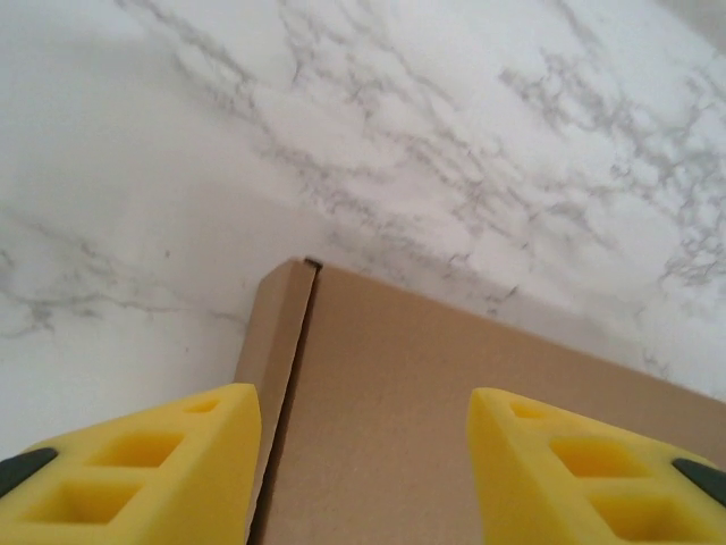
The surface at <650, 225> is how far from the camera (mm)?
Its depth is about 341mm.
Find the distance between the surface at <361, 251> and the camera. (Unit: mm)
213mm or so.
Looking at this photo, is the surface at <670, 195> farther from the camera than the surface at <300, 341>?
Yes
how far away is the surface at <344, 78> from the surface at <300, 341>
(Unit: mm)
Best guess: 149mm.
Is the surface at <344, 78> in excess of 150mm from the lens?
Yes
